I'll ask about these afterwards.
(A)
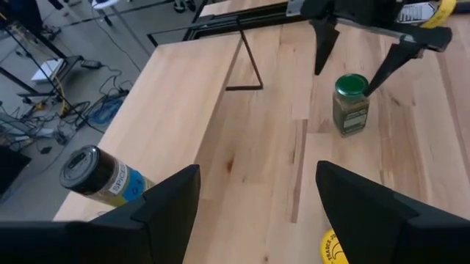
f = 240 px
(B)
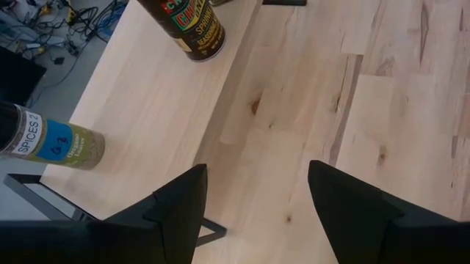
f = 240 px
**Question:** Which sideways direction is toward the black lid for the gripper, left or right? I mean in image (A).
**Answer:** left

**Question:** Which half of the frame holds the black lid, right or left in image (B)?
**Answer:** left

